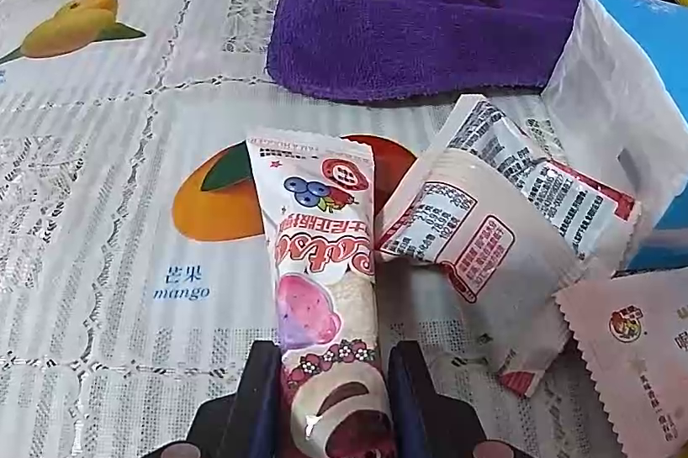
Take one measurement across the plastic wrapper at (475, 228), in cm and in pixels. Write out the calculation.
Physical span ≈ 5.3 cm
Edge pixels: (403, 179), (561, 287)
Span in the image = √((561 − 403)² + (287 − 179)²) = 191 px
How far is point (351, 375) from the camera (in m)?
0.10
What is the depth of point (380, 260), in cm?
13.4
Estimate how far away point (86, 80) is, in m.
0.21
